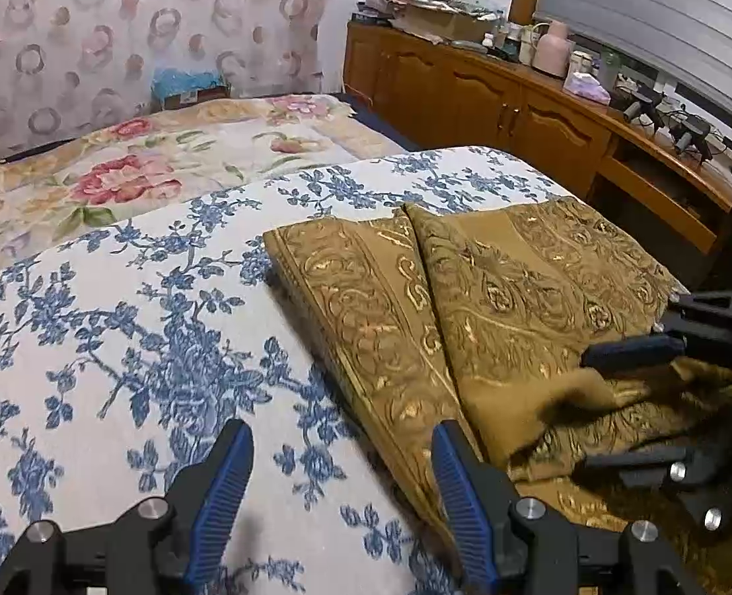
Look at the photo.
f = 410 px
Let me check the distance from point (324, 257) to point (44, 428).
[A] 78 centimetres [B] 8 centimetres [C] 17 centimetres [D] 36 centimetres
C
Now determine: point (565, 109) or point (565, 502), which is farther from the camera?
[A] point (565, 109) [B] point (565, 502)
A
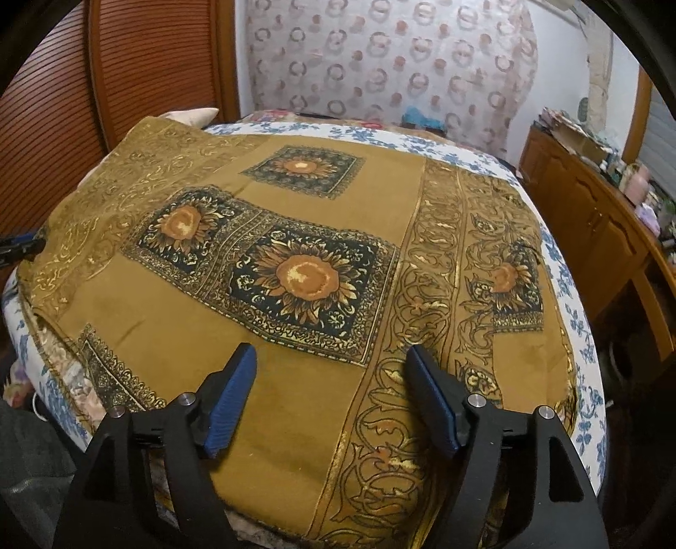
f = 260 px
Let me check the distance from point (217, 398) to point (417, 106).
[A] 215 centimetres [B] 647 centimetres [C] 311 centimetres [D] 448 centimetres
A
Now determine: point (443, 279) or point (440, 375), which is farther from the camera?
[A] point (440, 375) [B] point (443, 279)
B
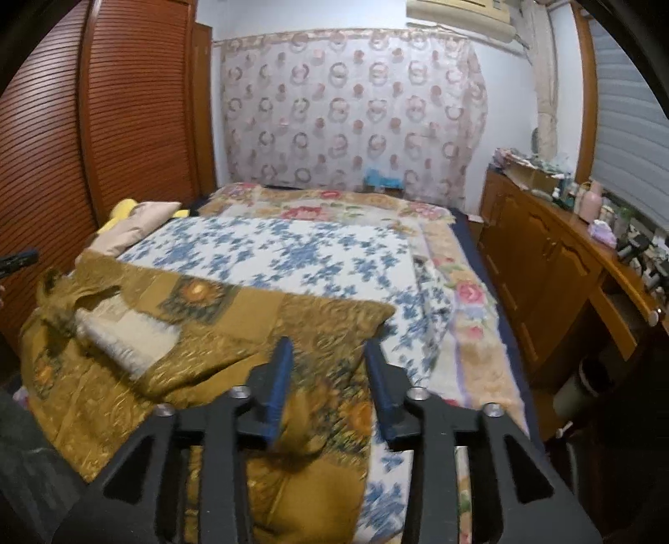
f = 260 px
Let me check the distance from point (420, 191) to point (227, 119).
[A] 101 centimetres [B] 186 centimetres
B
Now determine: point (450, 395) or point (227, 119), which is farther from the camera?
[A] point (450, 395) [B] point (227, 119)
B
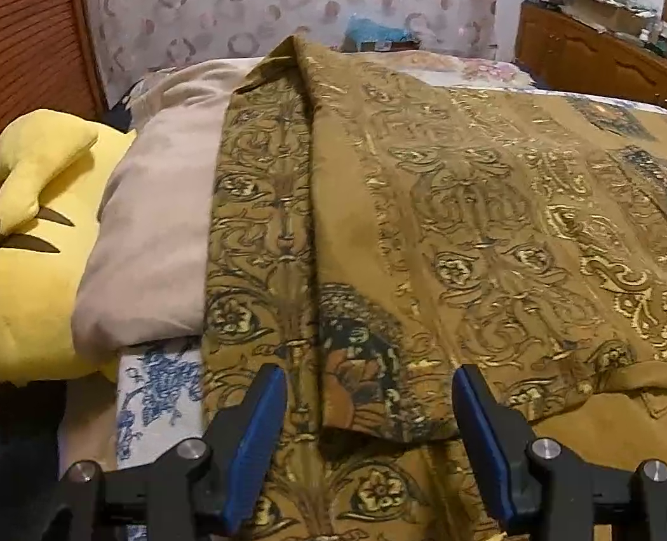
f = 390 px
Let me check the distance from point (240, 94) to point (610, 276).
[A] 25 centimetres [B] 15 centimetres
A
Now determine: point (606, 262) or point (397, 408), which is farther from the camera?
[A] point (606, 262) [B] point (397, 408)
A
